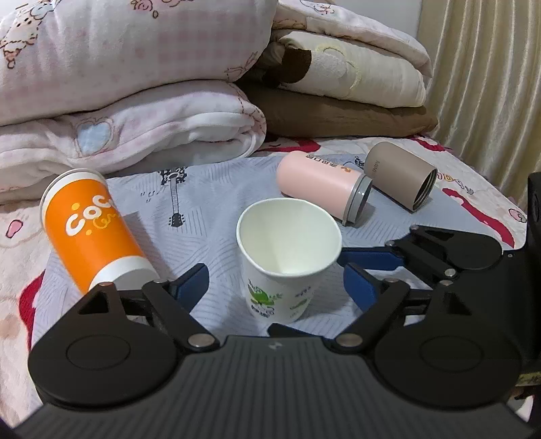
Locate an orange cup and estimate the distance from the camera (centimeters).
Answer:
(91, 232), 14.9 centimeters

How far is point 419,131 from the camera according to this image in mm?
687

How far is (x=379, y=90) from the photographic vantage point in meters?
0.544

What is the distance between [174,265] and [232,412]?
19.8cm

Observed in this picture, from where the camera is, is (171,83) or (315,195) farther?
(171,83)

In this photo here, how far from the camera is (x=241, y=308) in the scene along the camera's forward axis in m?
0.185

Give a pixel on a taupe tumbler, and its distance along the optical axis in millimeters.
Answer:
[400, 176], 320 millimeters

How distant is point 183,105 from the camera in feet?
1.031

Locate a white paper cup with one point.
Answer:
[287, 256]

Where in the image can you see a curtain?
[490, 84]

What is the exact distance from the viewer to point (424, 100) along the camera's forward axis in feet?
2.001

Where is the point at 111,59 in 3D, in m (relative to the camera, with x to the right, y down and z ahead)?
(-0.205, -0.189, 0.226)

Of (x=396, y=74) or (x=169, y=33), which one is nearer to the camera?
(x=169, y=33)

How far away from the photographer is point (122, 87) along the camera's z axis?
27.1 centimetres

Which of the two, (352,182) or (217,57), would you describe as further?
(217,57)

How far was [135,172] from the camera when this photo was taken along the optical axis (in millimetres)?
327

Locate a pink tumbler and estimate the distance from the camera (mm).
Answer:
(321, 186), 281 mm

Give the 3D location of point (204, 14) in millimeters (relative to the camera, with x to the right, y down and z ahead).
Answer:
(-90, -254, 246)

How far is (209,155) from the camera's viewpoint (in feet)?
1.217

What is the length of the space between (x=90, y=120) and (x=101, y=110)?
0.070ft

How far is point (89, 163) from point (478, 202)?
77.9cm

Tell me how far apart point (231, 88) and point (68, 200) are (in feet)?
0.981
